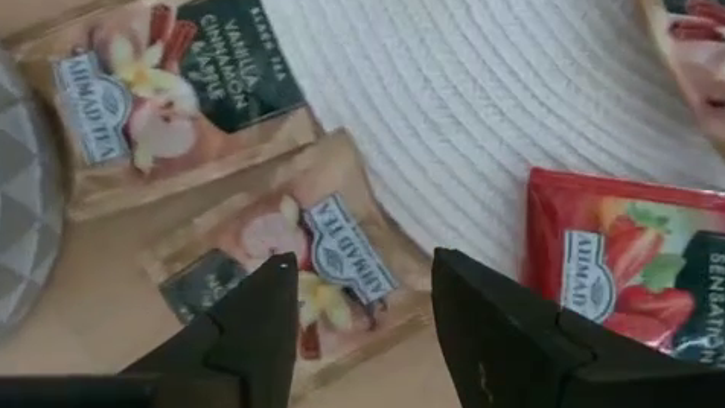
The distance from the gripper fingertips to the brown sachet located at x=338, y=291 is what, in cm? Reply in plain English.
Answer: Roughly 4 cm.
